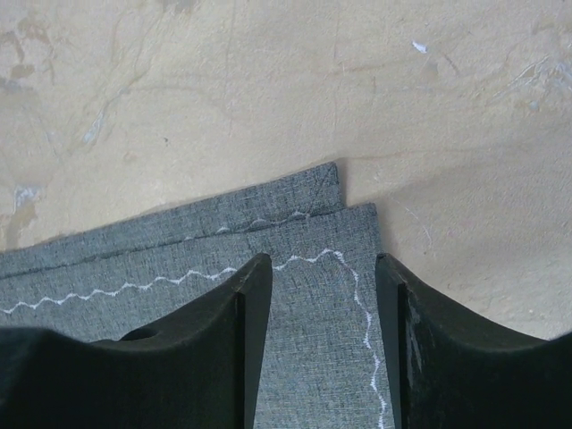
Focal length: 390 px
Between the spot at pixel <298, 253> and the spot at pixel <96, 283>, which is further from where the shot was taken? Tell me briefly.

Probably the spot at pixel <96, 283>.

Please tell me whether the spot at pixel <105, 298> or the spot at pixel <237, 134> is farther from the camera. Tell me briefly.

The spot at pixel <105, 298> is more distant.

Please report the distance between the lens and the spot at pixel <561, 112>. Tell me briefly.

Somewhere near 159 mm.

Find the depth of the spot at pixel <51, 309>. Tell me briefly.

Around 269 mm.

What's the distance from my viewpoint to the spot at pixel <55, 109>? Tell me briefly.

Somewhere near 257 mm.

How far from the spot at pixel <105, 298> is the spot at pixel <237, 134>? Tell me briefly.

Looks like 134 mm.

